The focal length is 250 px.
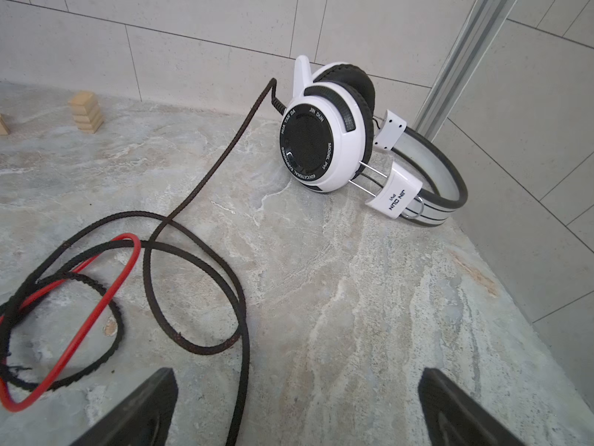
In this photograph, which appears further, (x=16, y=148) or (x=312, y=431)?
(x=16, y=148)

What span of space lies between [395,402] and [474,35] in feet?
1.491

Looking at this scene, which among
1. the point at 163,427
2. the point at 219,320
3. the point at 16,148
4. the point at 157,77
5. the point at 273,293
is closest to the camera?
the point at 163,427

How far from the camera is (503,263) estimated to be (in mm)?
321

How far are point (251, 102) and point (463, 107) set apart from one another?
13.02 inches

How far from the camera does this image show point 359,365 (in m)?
0.169

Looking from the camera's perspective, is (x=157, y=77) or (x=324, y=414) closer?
(x=324, y=414)

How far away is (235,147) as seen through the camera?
1.052 ft

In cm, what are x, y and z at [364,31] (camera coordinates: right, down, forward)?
(9.5, -25.0, 37.0)

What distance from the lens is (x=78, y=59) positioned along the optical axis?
346mm

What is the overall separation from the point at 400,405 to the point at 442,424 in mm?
102

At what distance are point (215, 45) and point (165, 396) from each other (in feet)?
1.310

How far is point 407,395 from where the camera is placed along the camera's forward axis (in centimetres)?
16.2

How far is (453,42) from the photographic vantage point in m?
0.394

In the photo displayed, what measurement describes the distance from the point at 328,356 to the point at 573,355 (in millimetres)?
274

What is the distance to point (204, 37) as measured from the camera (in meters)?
0.352

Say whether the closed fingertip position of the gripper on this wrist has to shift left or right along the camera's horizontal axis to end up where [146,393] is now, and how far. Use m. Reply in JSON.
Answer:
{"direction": "left", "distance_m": 0.046}

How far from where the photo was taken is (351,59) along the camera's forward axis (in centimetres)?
39.1

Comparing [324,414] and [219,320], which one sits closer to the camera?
[324,414]

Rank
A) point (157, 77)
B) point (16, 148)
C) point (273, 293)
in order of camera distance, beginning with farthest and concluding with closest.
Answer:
point (157, 77) > point (16, 148) > point (273, 293)

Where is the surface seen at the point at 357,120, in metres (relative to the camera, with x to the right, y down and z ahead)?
(0.054, -0.085, 0.232)

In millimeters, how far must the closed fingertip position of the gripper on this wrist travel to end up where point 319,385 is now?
79

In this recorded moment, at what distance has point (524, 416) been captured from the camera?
16.8cm

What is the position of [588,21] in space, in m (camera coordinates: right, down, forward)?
(0.292, -0.188, 0.269)

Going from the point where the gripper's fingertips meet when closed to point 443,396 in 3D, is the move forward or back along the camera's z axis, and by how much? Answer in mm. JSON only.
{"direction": "back", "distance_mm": 17}

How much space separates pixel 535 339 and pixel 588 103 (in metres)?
0.226

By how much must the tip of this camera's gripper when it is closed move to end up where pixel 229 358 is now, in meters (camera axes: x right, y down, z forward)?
(-0.042, 0.025, 0.065)
